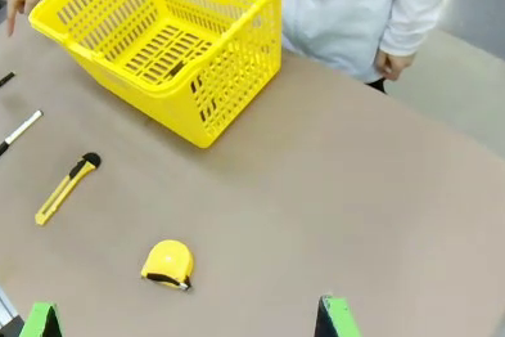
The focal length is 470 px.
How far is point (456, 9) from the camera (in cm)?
183.5
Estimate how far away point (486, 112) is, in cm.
154.9
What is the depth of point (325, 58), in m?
0.798
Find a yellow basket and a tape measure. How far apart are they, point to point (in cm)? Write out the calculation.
Yellow basket: at (226, 88), depth ≈ 61.7 cm
Tape measure: at (168, 265), depth ≈ 58.5 cm
Offset in the image plane ≈ 24.2 cm
Depth offset = 61.7 - 58.5 = 3.2 cm
Distance = √(offset in the image plane² + depth offset²) = √(24.2² + 3.2²) = 24.4 cm
